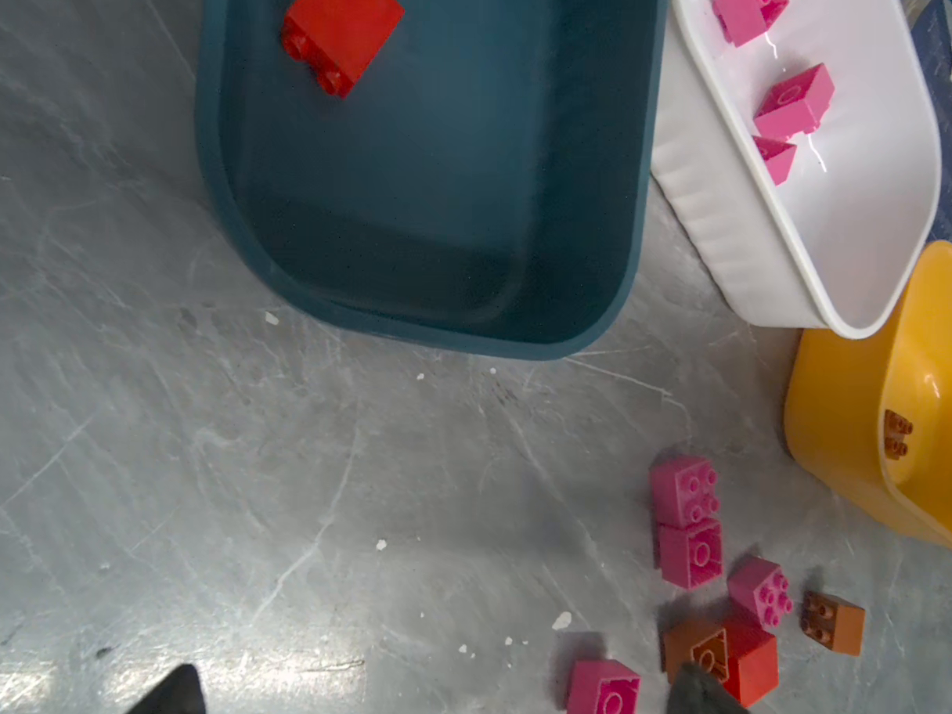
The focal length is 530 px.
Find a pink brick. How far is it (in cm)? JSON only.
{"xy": [688, 545], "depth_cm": 29.7}
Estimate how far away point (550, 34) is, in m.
0.26
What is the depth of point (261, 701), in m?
0.21
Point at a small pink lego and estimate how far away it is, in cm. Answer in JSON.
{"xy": [605, 686], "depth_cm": 27.7}
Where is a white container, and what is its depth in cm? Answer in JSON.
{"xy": [793, 281], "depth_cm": 28.1}
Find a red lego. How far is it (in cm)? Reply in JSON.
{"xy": [344, 16], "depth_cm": 20.1}
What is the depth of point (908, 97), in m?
0.32
